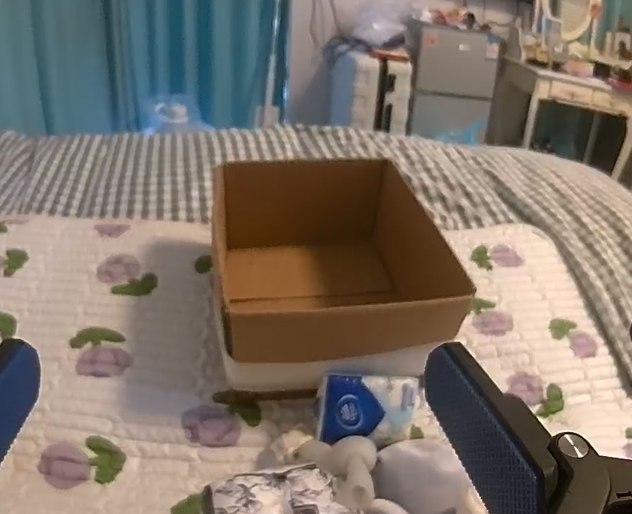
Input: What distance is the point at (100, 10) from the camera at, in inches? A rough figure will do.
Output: 71 inches
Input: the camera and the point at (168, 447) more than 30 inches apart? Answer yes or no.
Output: no
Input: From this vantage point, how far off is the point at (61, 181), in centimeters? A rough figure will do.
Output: 58 centimeters
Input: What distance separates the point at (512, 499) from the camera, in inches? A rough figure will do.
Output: 3 inches
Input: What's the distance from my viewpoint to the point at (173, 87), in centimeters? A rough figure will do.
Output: 215 centimeters
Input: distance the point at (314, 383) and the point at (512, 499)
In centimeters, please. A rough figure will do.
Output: 28 centimeters
